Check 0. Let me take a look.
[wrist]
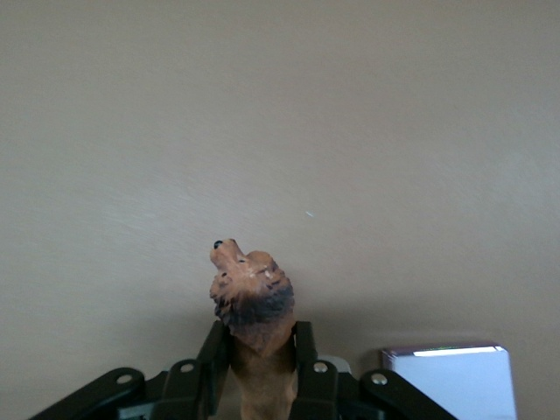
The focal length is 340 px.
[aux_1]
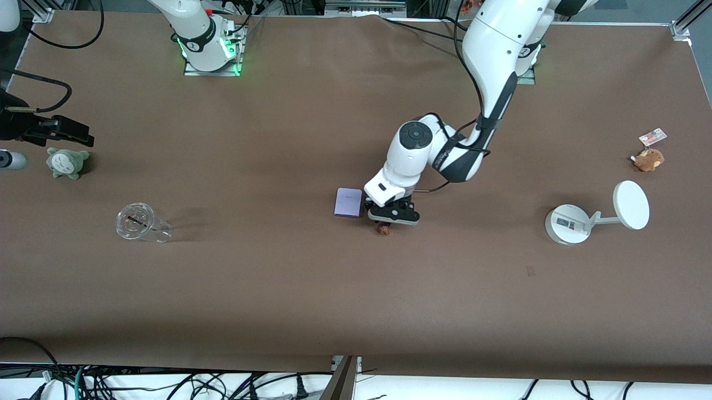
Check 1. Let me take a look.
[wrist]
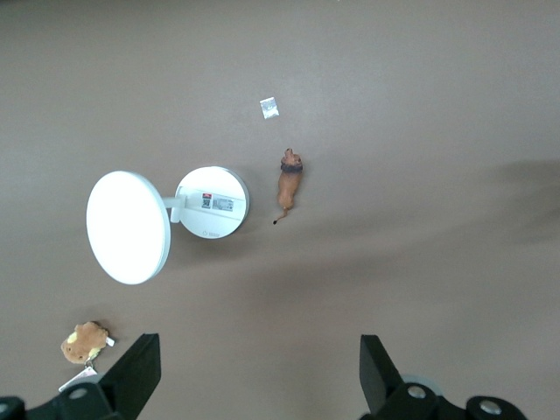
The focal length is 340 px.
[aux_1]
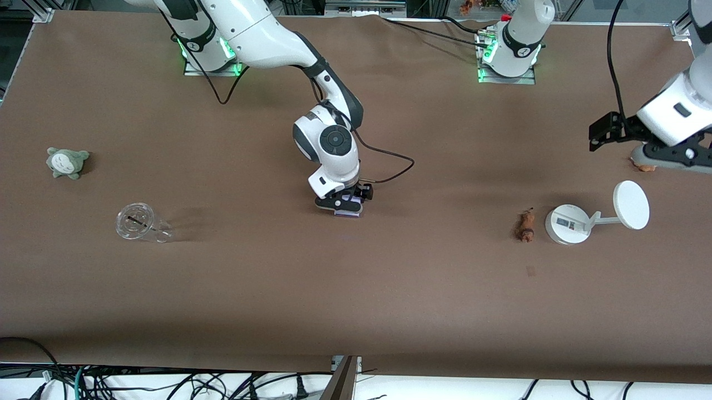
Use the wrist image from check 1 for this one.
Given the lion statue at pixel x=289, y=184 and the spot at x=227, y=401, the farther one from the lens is the spot at x=227, y=401.
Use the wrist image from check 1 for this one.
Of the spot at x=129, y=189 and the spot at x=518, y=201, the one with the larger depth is the spot at x=518, y=201.
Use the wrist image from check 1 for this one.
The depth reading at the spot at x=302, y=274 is fifty-nine centimetres.
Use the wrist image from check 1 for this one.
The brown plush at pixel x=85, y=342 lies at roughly sixty-one centimetres from the camera.
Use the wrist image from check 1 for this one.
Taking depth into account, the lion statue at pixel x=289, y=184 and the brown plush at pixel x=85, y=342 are forty-seven centimetres apart.
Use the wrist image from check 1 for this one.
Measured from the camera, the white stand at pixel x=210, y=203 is fifty-five centimetres away.
